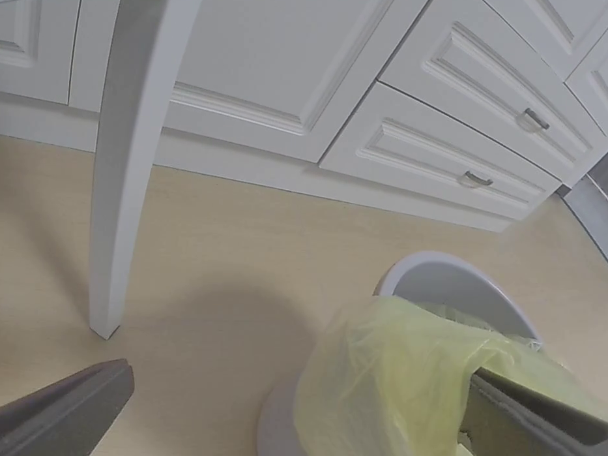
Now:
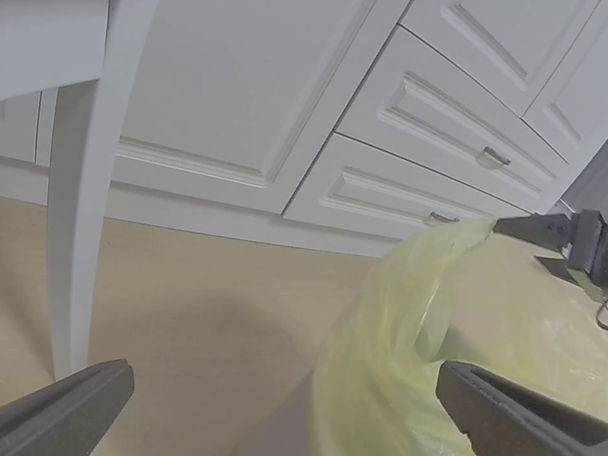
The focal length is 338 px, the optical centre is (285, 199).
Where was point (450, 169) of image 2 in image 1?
[489, 129]
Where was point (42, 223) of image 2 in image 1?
[74, 166]
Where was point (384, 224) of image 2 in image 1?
[418, 180]
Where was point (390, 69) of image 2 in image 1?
[438, 18]
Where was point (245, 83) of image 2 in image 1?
[289, 24]
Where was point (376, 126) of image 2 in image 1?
[419, 77]
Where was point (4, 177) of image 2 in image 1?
[35, 120]
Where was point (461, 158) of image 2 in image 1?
[501, 118]
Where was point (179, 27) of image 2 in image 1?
out of view
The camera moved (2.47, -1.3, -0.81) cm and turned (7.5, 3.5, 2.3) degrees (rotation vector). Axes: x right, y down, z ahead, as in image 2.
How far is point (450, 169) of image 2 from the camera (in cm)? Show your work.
Match in image 1: (489, 129)
Lens distortion: too large to triangulate
Estimated depth ≈ 64.2 cm
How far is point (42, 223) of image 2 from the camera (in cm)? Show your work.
Match in image 1: (74, 166)
Lens distortion: too large to triangulate
Estimated depth ≈ 43.9 cm
